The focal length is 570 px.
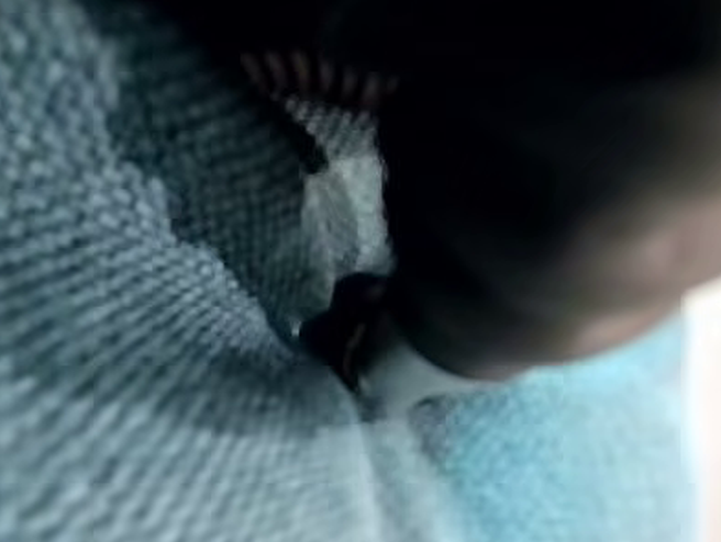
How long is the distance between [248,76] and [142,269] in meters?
0.031

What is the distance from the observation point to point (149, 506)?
0.226 feet

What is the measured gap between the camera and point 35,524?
59 mm

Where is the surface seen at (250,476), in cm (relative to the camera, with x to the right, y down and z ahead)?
(-1.6, 3.0, 8.0)

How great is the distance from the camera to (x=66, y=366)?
0.068m

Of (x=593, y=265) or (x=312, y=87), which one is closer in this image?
(x=593, y=265)

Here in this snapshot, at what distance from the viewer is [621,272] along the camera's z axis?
0.203ft

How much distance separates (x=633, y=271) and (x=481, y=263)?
16 millimetres

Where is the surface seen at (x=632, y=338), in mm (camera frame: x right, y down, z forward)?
(35, 9, 75)

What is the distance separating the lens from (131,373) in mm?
73

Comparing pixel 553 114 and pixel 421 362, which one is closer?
pixel 553 114

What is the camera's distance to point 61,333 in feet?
0.226

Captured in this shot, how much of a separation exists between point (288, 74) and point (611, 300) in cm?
5.2

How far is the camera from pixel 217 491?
76 mm

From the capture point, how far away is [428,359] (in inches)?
3.24

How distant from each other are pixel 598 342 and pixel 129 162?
6.5 centimetres

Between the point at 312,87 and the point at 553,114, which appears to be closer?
the point at 553,114

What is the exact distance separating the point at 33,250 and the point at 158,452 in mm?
29

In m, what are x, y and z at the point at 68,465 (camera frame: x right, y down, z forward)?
(-0.035, 0.023, 0.064)

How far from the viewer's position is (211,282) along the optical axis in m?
0.081
